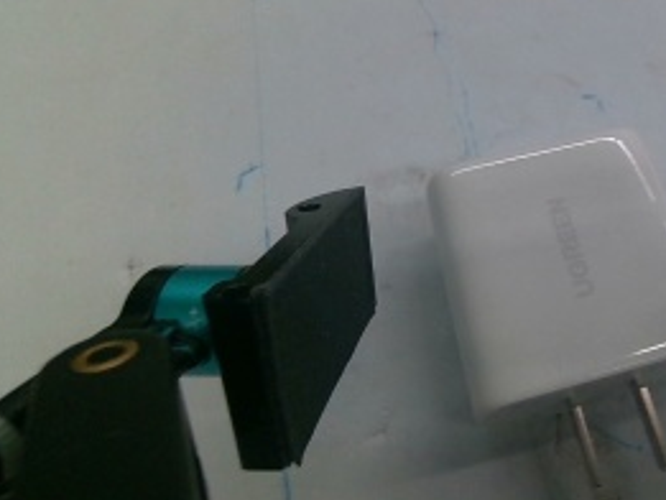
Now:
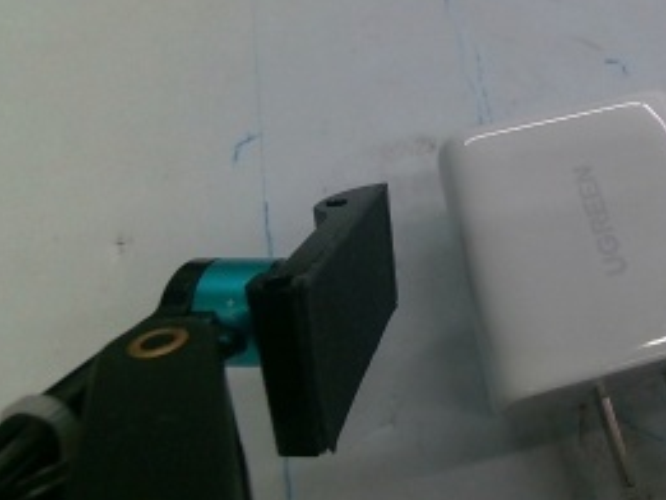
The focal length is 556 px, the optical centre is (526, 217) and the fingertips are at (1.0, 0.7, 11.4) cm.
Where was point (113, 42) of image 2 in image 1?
[123, 77]
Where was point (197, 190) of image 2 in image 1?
[203, 217]
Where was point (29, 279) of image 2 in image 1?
[44, 300]
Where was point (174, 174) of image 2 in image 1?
[181, 202]
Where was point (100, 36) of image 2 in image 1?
[111, 72]
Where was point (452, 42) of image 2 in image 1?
[441, 78]
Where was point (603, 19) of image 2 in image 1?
[581, 56]
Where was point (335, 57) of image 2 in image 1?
[332, 92]
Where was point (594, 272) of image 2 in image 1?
[564, 294]
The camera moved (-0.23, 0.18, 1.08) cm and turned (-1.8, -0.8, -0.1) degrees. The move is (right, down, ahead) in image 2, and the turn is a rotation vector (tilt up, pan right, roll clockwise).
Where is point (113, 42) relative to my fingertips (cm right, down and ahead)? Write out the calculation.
Match in image 1: (123, 77)
Lens distortion: small
Corrected for the turn = (123, 77) rotated by (1.8, 0.8, 0.1) degrees = (132, 59)
Parallax in x = 132 − 113 = 19 px
Pixels from centre = 132 − 526 = -394 px
Depth = (focal length × move right − pixels from centre × move ahead) ÷ parallax = (556 × (-0.23) − (-394) × 1.08) ÷ 19 = (-127.88 − (-425.52)) ÷ 19 = 297.64 ÷ 19 = 15.7 cm
Right of the camera = (x − centre x) × depth ÷ focal length = (113 − 526) × 15.7 ÷ 556 = -11.7 cm
Down from the camera = (y − centre y) × depth ÷ focal length = (42 − 217) × 15.7 ÷ 556 = -4.9 cm
From the fingertips = (right, down, depth) − fingertips = (-11.7, -4.9, 15.7) − (1.0, 0.7, 11.4) = (-12.7, -5.6, 4.3) cm
Would closing now pinch that exact spot? no
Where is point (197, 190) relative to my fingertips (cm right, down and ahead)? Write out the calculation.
Match in image 1: (203, 217)
Lens distortion: small
Corrected for the turn = (203, 217) rotated by (1.8, 0.8, 0.1) degrees = (213, 199)
Parallax in x = 213 − 197 = 16 px
Pixels from centre = 213 − 526 = -313 px
Depth = (focal length × move right − pixels from centre × move ahead) ÷ parallax = (556 × (-0.23) − (-313) × 1.08) ÷ 16 = (-127.88 − (-338.04)) ÷ 16 = 210.16 ÷ 16 = 13.1 cm
Right of the camera = (x − centre x) × depth ÷ focal length = (197 − 526) × 13.1 ÷ 556 = -7.8 cm
Down from the camera = (y − centre y) × depth ÷ focal length = (190 − 217) × 13.1 ÷ 556 = -0.6 cm
From the fingertips = (right, down, depth) − fingertips = (-7.8, -0.6, 13.1) − (1.0, 0.7, 11.4) = (-8.8, -1.3, 1.7) cm
Would closing now pinch that exact spot? no
